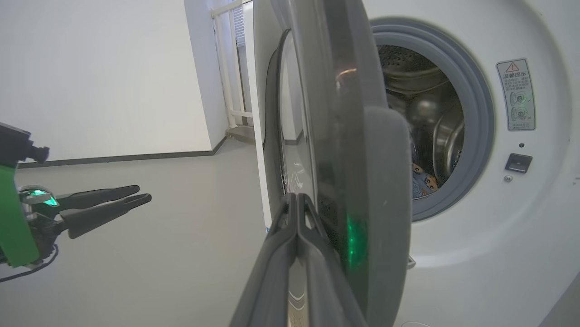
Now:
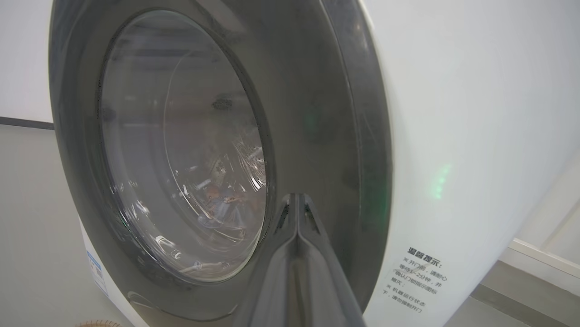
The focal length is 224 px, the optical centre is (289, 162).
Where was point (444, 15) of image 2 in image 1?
out of view
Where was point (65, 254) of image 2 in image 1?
[251, 232]
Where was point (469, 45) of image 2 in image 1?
out of view
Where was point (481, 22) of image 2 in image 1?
out of view
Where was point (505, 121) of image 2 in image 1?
out of view
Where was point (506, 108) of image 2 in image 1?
out of view
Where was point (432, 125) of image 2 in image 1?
out of view
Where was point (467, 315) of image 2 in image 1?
out of view
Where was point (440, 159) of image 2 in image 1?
out of view
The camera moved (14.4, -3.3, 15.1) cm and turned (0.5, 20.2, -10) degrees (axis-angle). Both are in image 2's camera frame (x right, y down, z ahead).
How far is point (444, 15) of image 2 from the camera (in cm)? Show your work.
Same point in image 1: out of view, so can't triangulate
Estimated depth ≈ 9.8 cm
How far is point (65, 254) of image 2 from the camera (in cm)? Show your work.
Same point in image 1: (251, 232)
Lens distortion: too large to triangulate
Estimated depth ≈ 56.9 cm
